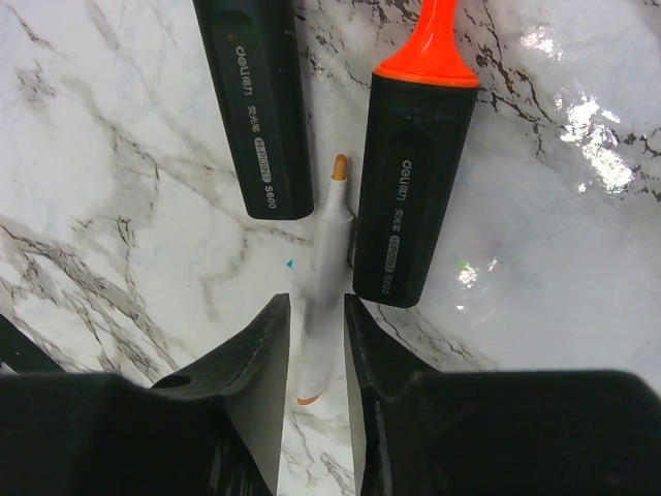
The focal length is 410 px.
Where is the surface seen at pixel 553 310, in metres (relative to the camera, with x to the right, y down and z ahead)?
(0.075, 0.021, 0.137)

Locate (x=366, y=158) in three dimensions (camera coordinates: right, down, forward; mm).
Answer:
(9, -26, 118)

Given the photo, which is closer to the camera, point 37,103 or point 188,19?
point 188,19

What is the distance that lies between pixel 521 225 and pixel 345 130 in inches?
2.45

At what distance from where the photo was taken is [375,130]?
0.363 ft

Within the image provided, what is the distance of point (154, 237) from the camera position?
6.65 inches

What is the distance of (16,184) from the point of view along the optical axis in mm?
175

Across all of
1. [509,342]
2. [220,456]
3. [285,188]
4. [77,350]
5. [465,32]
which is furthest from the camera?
[77,350]

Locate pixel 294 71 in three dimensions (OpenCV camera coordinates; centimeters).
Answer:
(-1.1, -4.9, 11.2)

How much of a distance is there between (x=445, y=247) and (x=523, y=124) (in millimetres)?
44

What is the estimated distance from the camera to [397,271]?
0.131 metres

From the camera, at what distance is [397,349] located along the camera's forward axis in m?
0.092

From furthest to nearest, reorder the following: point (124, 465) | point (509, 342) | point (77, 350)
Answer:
1. point (77, 350)
2. point (509, 342)
3. point (124, 465)

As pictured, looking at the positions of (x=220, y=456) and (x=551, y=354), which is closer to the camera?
(x=220, y=456)

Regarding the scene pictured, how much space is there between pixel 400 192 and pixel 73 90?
12.4cm

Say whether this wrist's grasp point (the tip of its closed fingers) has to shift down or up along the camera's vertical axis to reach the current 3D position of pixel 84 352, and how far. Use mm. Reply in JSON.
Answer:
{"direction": "down", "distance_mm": 38}

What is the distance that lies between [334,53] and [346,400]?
144mm

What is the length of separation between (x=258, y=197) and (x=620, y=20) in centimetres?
10.6

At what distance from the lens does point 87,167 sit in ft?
0.527

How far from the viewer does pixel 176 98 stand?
5.35 inches

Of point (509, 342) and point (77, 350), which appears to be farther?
point (77, 350)

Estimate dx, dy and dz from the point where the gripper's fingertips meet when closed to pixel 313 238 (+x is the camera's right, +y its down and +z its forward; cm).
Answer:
(-0.1, -2.4, -0.1)

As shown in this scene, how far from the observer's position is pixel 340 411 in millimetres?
191

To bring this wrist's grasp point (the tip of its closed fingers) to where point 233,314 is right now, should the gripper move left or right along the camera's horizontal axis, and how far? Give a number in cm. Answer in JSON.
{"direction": "left", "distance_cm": 3.8}

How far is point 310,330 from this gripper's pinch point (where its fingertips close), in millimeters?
24

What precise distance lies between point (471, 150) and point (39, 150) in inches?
6.54

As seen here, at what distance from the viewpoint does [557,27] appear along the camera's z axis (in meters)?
0.099
